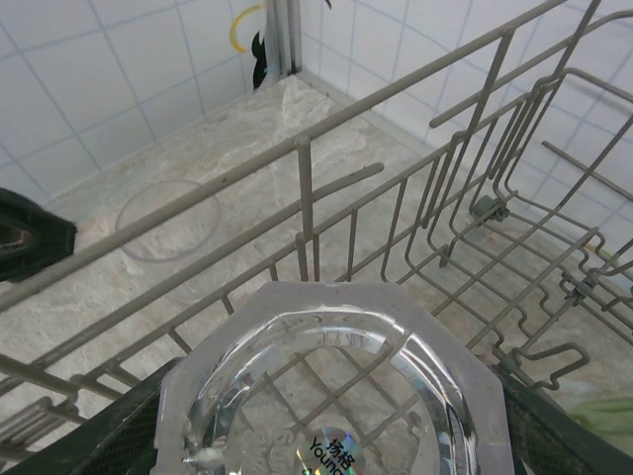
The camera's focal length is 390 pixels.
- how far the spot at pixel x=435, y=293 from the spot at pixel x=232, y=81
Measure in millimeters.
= 436
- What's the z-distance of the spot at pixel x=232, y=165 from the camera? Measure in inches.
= 18.4
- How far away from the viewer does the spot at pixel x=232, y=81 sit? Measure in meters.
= 0.585
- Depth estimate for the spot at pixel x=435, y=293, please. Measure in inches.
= 14.5
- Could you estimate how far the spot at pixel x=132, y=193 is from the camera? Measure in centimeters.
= 44.3
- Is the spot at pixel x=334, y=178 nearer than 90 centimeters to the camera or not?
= yes
